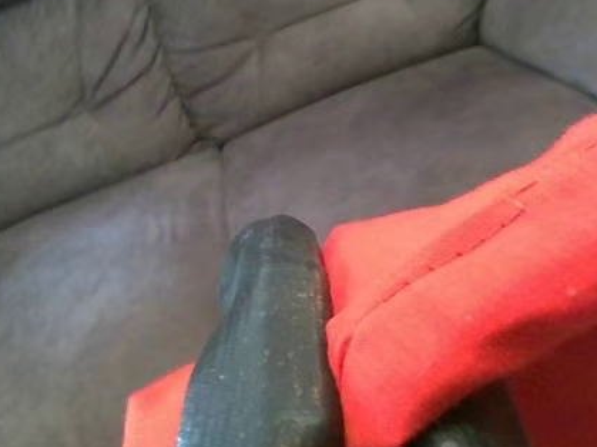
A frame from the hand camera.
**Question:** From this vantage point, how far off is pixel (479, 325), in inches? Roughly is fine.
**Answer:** 2 inches.

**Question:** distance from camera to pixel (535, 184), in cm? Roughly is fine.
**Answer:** 6 centimetres.

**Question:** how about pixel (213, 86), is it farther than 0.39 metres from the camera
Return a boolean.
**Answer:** True

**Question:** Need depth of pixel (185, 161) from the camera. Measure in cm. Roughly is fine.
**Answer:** 86 centimetres.

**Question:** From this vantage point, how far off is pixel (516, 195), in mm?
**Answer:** 61 millimetres.

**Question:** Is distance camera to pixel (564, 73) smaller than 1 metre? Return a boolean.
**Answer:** True

